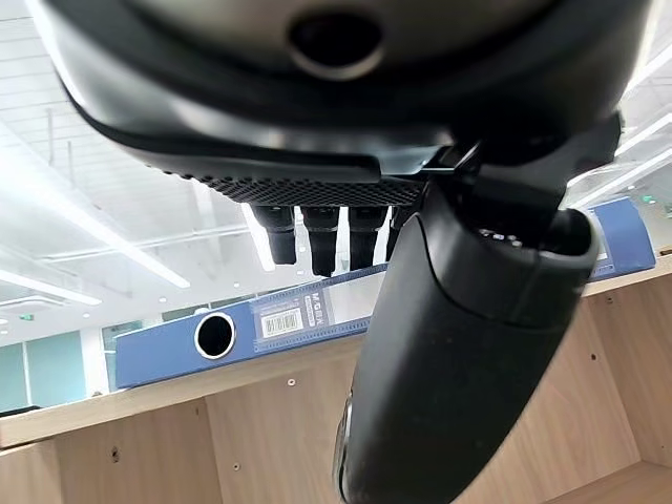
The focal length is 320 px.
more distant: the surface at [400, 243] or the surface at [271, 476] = The surface at [271, 476]
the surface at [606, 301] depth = 49.4 cm
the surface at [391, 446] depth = 6.9 cm
